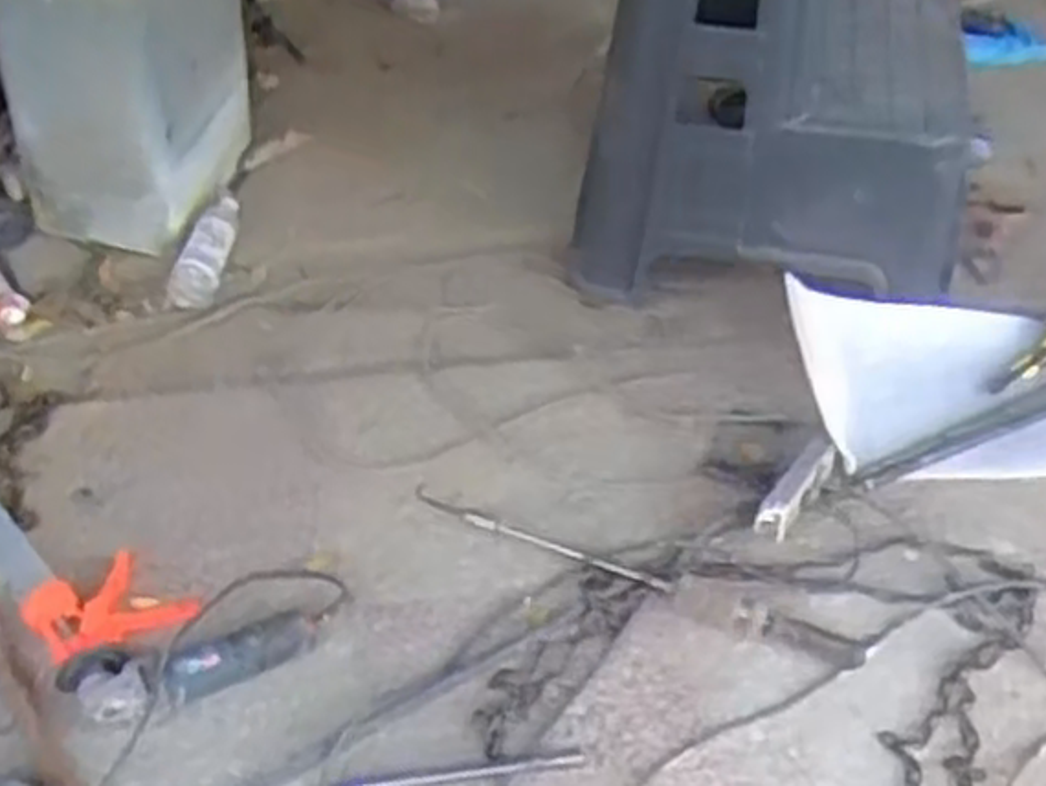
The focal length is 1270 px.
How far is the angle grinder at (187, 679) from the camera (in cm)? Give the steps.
Opposite edges: (55, 687), (318, 633)
True span ≈ 31.1 cm
Span in the image = sqrt((318 - 55)^2 + (687 - 633)^2) = 268 px
Distance = focal length * true span / span in the image = 1270 * 31.1 / 268 = 147.4 cm
